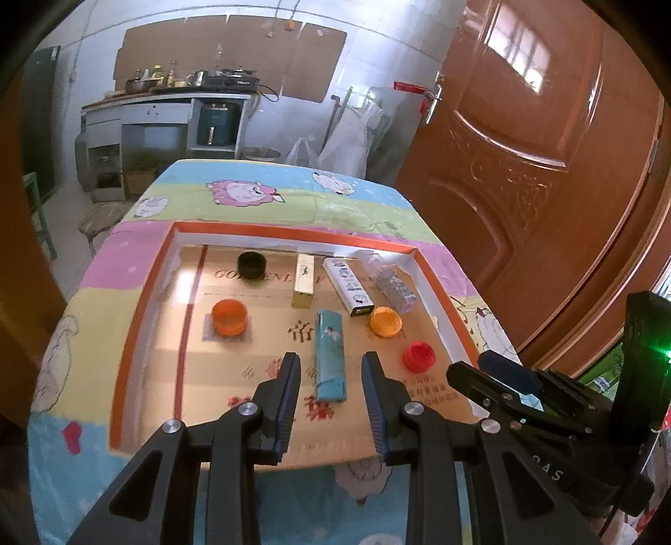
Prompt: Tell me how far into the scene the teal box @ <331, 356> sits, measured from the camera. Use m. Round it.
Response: The depth is 0.19 m.

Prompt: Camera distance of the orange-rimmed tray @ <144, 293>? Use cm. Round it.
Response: The depth is 17 cm.

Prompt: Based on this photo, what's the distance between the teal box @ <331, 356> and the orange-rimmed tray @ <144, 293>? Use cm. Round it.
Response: I'd say 16 cm.

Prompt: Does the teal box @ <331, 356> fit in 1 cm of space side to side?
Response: No.

